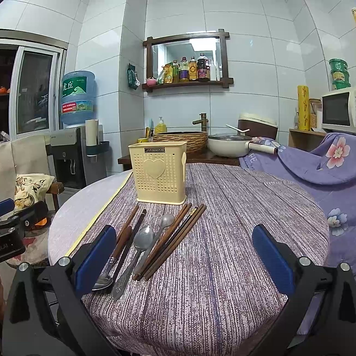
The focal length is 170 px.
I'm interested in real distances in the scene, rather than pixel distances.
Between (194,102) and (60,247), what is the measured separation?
4.476 feet

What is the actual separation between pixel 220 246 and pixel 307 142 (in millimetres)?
1351

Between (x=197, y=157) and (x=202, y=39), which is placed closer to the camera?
(x=197, y=157)

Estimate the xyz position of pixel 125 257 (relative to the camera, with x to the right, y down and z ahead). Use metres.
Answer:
(-0.089, 0.132, 0.250)

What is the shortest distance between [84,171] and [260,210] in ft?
3.430

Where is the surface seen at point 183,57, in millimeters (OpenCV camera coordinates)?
(39, -997, 1139)

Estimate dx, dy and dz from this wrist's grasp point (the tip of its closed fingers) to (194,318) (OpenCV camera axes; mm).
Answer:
(12, 126, 13)

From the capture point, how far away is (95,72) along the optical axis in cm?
102.0

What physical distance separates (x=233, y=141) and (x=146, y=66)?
1082mm

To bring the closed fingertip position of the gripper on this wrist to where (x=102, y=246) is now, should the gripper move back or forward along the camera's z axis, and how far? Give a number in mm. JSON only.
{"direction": "back", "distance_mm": 42}

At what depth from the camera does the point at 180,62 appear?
1.180 m

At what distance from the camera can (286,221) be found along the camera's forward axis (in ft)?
1.022

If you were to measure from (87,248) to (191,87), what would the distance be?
4.778ft

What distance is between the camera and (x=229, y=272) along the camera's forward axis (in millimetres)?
209

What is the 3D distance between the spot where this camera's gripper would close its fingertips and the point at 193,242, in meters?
0.179

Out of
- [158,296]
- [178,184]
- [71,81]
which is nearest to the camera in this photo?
[158,296]

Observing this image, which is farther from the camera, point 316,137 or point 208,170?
point 316,137

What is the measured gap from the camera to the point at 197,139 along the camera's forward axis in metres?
1.041

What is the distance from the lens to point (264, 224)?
31.2 centimetres

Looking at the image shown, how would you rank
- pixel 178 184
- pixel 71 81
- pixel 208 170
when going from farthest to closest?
pixel 71 81 → pixel 208 170 → pixel 178 184

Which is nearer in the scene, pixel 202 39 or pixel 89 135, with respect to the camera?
pixel 89 135

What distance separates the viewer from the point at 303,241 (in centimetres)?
23.5

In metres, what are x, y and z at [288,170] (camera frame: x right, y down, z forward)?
(0.561, -0.035, 0.727)

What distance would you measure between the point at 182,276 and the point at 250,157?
0.856 metres

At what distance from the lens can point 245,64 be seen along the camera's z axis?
1096 mm

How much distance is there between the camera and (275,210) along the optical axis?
35.9cm

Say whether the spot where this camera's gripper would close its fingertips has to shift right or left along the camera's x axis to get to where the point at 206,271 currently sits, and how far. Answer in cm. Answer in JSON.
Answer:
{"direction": "right", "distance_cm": 3.5}
